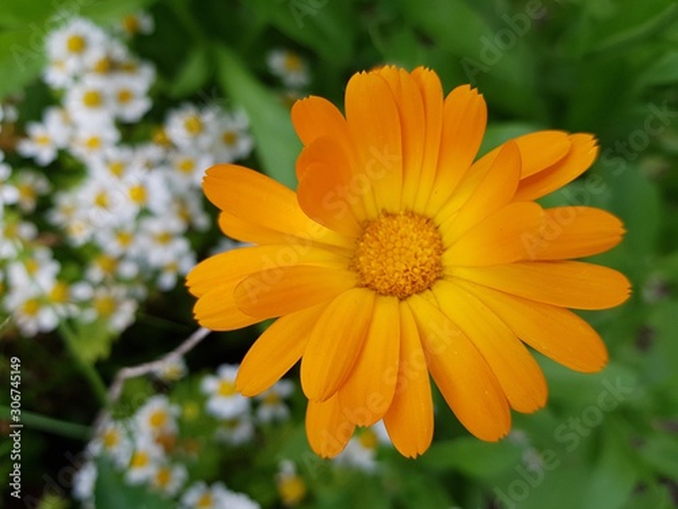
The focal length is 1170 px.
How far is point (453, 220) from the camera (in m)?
0.178
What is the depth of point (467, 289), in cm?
17.4
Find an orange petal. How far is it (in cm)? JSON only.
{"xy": [553, 283], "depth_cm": 16.5}
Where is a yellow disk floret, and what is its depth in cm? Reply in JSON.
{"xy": [399, 254], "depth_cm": 17.8}
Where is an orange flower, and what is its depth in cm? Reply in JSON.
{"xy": [411, 262], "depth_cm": 17.8}
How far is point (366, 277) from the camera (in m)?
0.180
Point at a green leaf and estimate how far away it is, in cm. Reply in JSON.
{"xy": [262, 117], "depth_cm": 23.3}
